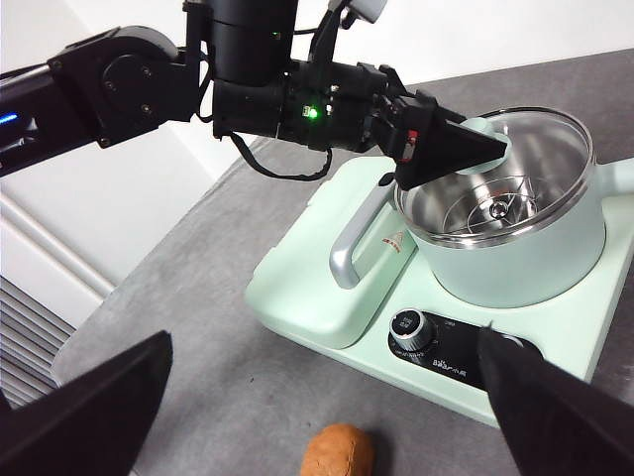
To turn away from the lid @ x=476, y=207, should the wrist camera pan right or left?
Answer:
left
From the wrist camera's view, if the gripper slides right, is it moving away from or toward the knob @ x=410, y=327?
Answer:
toward
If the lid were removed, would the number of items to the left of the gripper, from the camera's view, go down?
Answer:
no
